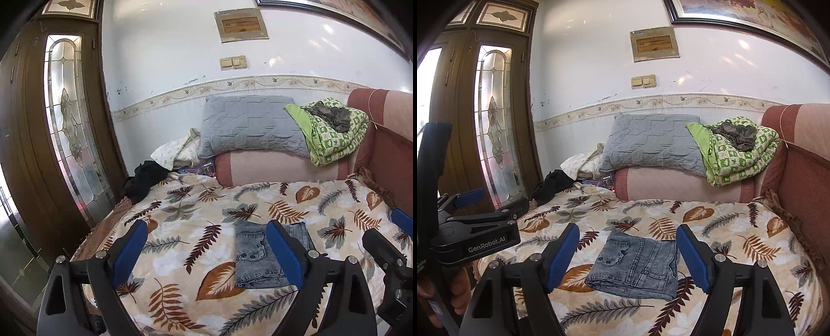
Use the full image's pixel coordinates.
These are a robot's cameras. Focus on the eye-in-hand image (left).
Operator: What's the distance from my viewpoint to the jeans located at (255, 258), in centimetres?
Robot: 35.5 cm
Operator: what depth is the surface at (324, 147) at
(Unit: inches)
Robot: 22.3 in
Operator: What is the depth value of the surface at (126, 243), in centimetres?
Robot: 8.4 cm
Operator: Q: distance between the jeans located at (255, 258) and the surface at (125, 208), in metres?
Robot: 0.682 m
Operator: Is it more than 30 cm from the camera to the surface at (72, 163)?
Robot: yes
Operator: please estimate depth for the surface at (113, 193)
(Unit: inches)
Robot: 46.2 in
